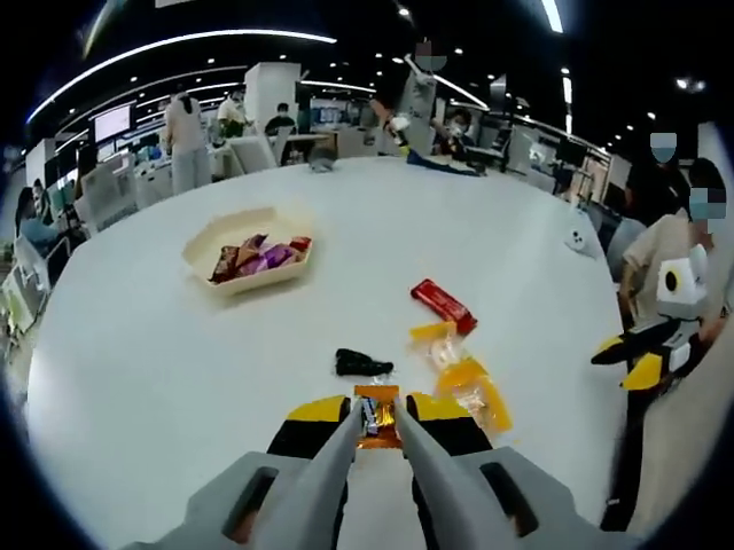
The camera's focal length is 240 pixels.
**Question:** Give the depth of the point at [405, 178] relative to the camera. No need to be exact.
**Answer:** 0.81 metres

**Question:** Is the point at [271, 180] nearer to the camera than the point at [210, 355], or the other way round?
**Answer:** the point at [210, 355]

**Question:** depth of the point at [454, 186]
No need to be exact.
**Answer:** 0.82 metres

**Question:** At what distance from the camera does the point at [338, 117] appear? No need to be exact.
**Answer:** 4.32 metres

